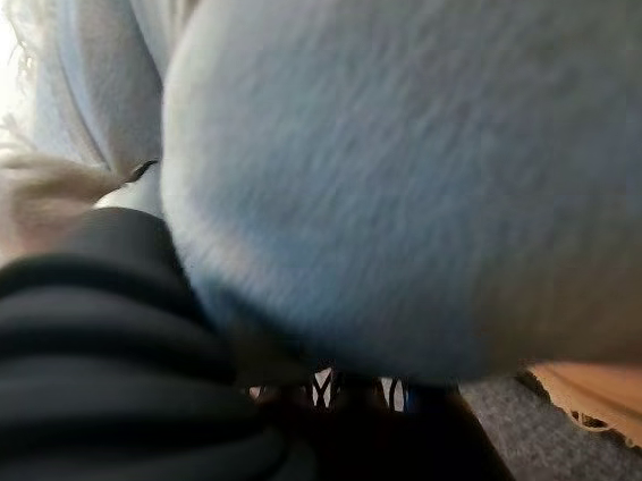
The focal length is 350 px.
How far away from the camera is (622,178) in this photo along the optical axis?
0.151 ft

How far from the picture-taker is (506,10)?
4.4 centimetres

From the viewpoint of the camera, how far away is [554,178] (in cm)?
4.8

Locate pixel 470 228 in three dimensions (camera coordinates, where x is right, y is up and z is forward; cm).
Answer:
(2.2, 0.2, 5.3)

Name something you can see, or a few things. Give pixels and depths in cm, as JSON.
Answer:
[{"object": "cushion cloth", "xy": [425, 170], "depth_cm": 5.2}]

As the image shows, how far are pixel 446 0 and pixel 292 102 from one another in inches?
0.96

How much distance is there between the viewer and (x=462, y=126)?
0.049 m

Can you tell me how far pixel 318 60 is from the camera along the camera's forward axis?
52mm

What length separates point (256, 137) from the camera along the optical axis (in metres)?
0.058

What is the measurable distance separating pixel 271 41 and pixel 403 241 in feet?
0.121

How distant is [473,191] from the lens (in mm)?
51

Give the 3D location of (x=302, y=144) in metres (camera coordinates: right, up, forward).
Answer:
(-0.003, 0.015, 0.056)

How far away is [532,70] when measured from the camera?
0.045m

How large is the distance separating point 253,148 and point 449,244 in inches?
1.37
